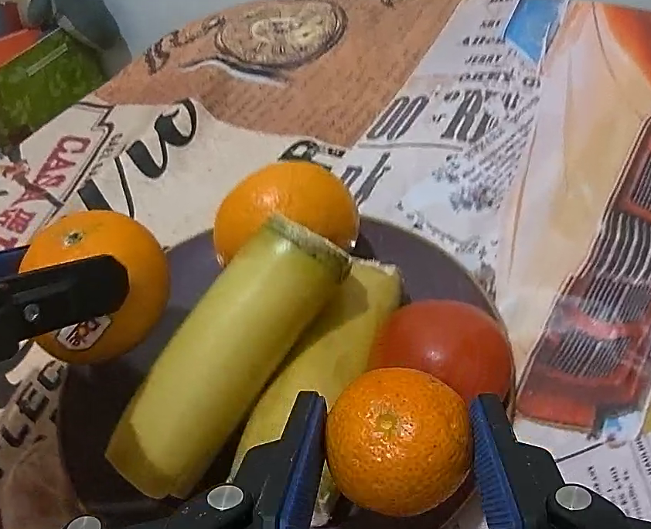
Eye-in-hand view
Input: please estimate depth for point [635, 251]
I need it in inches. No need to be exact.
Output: 8 inches
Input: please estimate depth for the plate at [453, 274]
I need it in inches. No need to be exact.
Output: 8 inches
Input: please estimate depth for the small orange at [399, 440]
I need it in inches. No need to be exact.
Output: 4 inches
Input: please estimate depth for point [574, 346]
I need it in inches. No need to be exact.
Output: 7 inches
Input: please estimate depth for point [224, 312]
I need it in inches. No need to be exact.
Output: 6 inches
